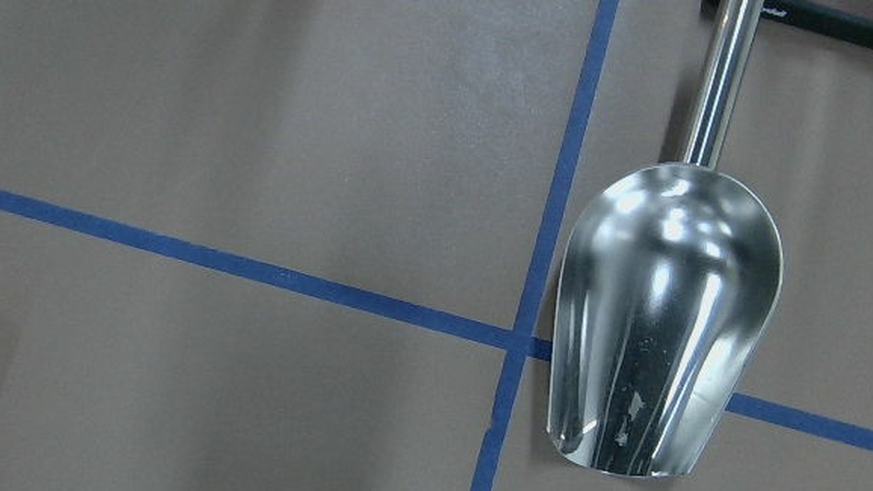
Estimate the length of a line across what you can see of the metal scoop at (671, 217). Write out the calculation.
True span: about 8.5 cm
Opposite edges: (609, 186), (783, 273)
Span in the image = sqrt((783 - 609)^2 + (273 - 186)^2) = 195 px
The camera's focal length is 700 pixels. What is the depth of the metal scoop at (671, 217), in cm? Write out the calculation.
Depth = focal length * true span / span in the image = 700 * 8.5 / 195 = 30.5 cm
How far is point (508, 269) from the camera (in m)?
0.351
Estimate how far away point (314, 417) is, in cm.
34.1
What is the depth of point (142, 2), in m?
0.364
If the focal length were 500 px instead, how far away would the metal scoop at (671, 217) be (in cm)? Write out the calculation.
Depth = focal length * true span / span in the image = 500 * 8.5 / 195 = 21.8 cm
